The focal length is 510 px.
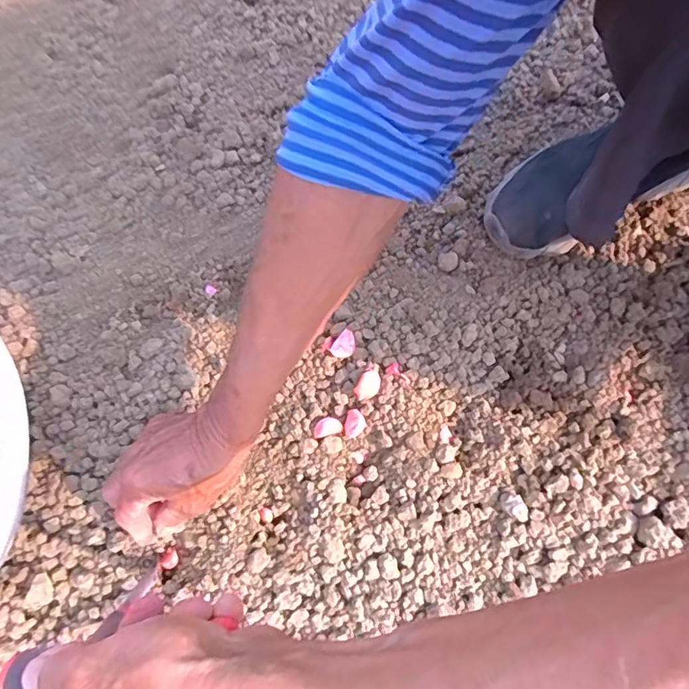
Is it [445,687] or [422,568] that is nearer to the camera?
[445,687]

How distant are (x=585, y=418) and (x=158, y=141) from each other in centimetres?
55.9

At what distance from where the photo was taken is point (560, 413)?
0.499 meters

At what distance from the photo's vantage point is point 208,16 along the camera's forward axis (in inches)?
25.64

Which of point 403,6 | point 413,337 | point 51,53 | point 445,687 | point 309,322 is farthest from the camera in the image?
point 51,53

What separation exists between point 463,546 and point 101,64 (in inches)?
27.06

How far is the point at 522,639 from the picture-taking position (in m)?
0.165

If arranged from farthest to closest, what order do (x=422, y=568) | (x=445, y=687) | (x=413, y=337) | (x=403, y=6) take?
(x=413, y=337) → (x=422, y=568) → (x=403, y=6) → (x=445, y=687)

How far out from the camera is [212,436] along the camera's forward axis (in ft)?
1.274

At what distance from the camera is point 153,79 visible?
2.035ft

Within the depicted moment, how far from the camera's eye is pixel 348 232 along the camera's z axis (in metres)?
0.322

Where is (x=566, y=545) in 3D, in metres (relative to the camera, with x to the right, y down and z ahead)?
(0.204, 0.185, 0.468)

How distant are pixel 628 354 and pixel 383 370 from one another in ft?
0.852

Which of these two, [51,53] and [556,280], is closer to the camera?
[556,280]

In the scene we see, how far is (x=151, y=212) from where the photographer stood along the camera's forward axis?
568 mm

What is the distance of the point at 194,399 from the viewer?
509 mm

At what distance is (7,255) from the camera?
1.764 feet

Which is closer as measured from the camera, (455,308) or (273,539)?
(273,539)

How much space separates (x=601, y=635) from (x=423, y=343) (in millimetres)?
380

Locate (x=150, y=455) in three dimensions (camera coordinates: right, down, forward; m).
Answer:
(-0.149, 0.085, 0.391)

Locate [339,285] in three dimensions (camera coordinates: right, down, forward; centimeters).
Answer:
(-0.3, -4.0, 34.5)

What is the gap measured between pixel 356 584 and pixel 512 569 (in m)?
0.144

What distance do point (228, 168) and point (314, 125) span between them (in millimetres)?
330
